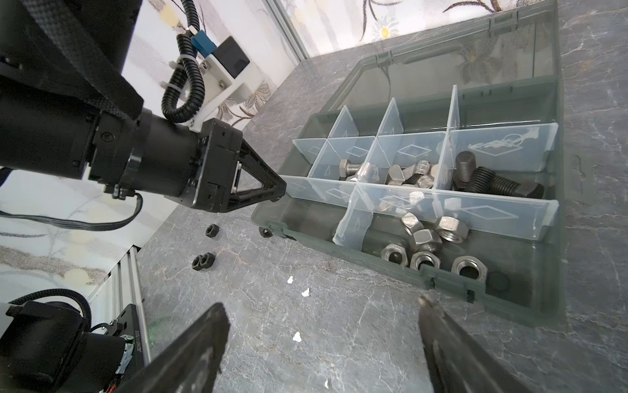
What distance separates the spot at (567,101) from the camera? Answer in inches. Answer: 8.9 in.
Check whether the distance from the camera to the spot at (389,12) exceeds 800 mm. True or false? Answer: False.
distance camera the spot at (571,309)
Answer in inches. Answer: 5.8 in.
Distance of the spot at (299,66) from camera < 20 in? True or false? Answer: False.
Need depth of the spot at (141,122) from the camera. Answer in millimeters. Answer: 155 mm.
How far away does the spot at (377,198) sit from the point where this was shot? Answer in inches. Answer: 9.0 in.
